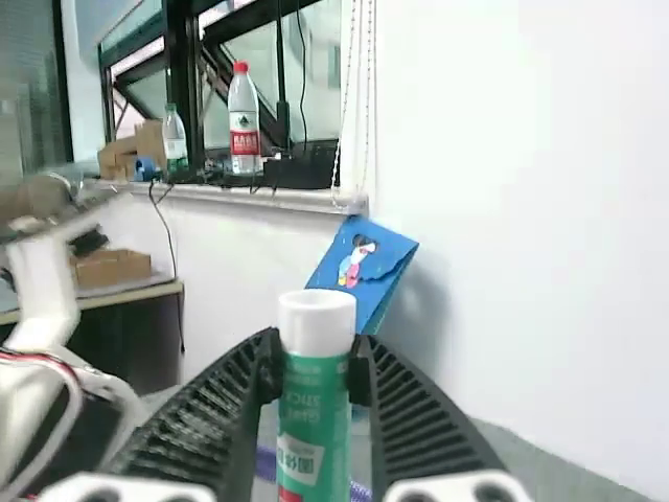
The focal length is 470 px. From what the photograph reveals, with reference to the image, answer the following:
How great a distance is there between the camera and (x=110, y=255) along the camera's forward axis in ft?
4.46

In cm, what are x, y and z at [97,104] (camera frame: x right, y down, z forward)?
(-120.3, -71.7, 230.0)

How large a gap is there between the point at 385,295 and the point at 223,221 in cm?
61.7

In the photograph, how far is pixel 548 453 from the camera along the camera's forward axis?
530mm

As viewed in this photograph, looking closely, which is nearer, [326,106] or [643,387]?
[643,387]

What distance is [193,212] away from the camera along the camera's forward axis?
1.19 metres

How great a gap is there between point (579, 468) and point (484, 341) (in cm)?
16.4

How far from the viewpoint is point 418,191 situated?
64.0 cm

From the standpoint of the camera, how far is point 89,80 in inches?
89.13

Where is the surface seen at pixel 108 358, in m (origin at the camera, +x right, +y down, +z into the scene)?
(-0.693, 0.311, 1.384)

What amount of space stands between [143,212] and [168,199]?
22.2 cm

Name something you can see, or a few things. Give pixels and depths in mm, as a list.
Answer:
- glue stick [316, 419]: 121 mm

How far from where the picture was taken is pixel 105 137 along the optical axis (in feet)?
7.68

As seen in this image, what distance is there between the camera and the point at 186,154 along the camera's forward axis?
1468 millimetres

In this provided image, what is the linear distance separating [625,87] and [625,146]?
5.5 cm

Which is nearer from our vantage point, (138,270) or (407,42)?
(407,42)

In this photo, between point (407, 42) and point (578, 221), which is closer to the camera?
point (578, 221)

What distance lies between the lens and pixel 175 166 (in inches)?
56.59
